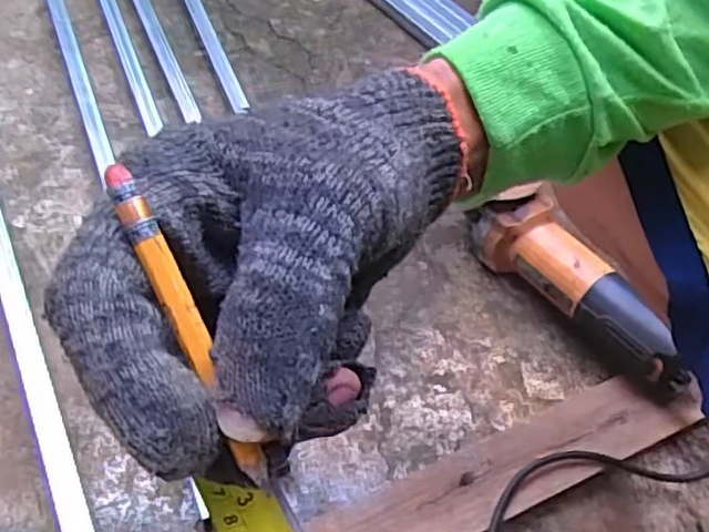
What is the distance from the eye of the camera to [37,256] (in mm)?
673

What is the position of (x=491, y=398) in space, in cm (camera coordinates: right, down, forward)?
(11.6, 11.2, 61.5)

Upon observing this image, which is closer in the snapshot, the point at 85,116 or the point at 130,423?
the point at 130,423

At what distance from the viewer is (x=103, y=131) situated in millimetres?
764

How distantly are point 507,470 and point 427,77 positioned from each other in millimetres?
392

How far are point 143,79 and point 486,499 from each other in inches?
24.14

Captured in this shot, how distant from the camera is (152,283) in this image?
0.176 meters

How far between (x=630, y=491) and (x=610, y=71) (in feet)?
1.338

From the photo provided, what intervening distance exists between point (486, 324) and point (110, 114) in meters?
0.477

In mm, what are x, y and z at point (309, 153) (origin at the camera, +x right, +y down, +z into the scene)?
(-12, -29, 189)

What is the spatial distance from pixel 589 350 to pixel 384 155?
519 mm

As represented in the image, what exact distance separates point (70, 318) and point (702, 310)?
0.292 meters

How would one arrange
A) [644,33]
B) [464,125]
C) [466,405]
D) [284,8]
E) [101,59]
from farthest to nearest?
[284,8], [101,59], [466,405], [644,33], [464,125]

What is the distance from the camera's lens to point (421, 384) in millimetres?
617

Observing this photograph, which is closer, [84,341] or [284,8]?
[84,341]

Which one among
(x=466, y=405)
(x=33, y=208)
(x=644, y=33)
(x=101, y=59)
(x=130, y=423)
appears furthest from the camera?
(x=101, y=59)

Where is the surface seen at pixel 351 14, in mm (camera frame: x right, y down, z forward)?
(-4, -343, 989)

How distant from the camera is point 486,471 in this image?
550 millimetres

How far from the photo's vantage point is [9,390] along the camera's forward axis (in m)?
0.581

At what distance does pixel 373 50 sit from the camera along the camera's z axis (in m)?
0.933

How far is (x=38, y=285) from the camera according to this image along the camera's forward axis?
2.145ft

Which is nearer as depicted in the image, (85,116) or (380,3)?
(85,116)

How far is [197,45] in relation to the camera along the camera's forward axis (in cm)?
90.3
